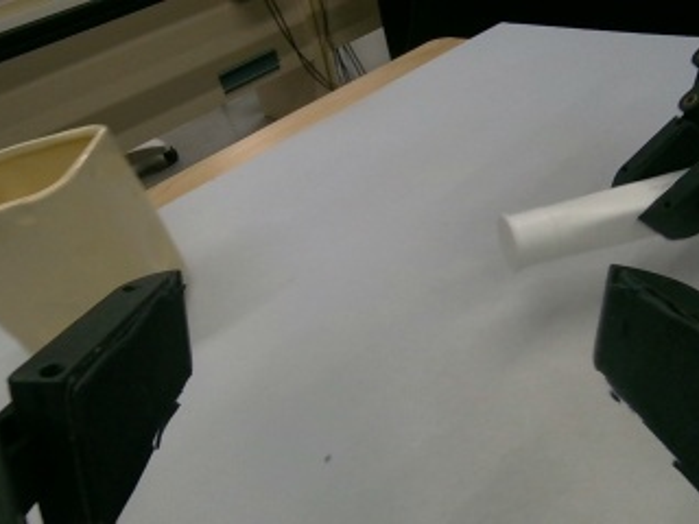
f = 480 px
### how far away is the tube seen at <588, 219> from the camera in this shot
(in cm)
Depth: 20.1 cm.

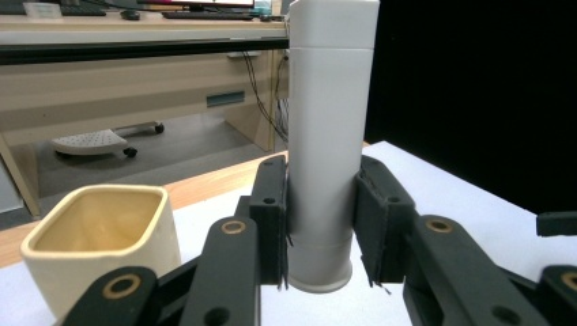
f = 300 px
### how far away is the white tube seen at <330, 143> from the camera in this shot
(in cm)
Depth: 8.6 cm.

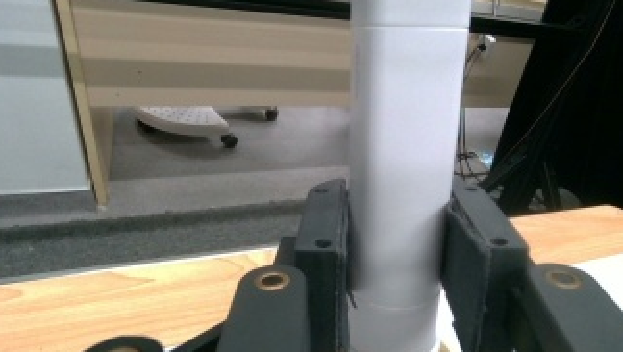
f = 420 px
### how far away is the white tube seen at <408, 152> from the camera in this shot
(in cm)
Depth: 8.5 cm.

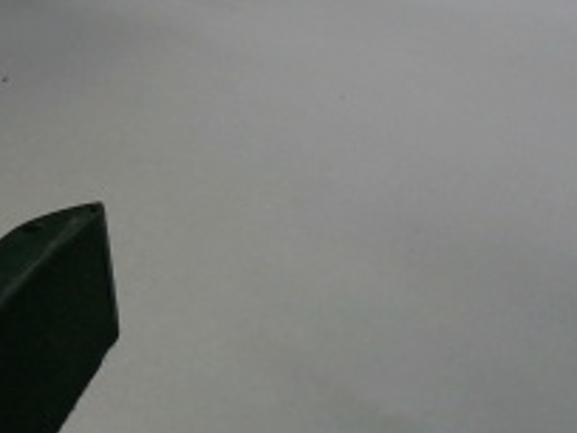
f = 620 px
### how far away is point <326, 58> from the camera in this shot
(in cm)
Depth: 28.4 cm.

